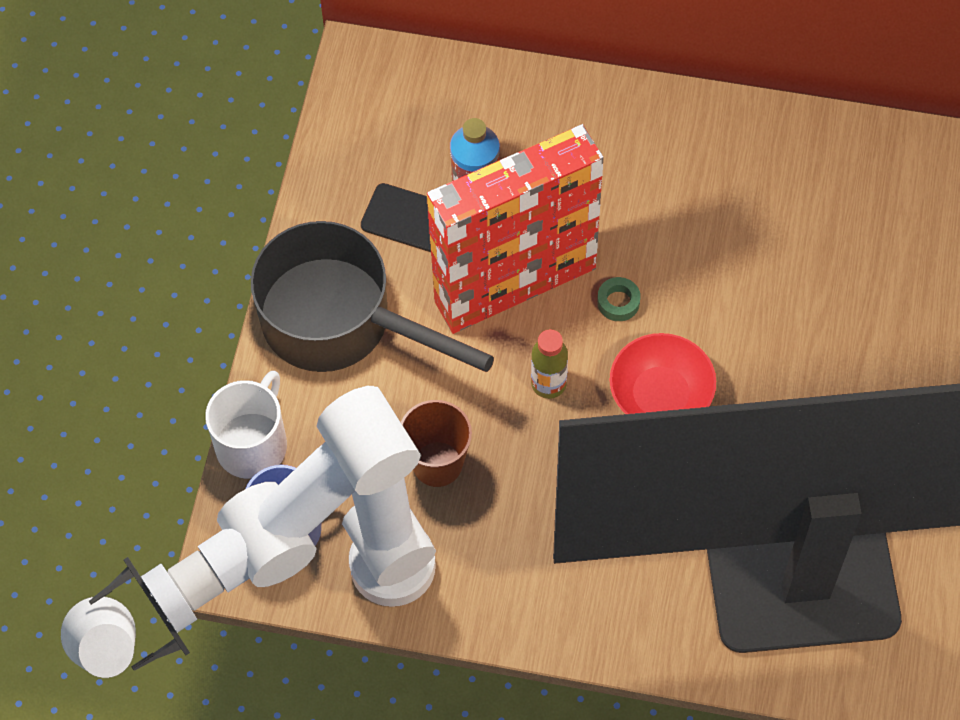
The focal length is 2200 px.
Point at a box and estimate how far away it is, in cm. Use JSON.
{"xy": [515, 228], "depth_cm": 266.9}
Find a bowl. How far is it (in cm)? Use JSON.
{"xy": [662, 375], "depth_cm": 279.8}
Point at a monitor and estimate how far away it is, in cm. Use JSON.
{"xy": [769, 497], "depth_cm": 241.7}
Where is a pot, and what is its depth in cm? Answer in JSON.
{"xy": [333, 300], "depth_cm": 285.2}
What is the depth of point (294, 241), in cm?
282.3
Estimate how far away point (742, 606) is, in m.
2.653
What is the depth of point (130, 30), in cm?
412.0
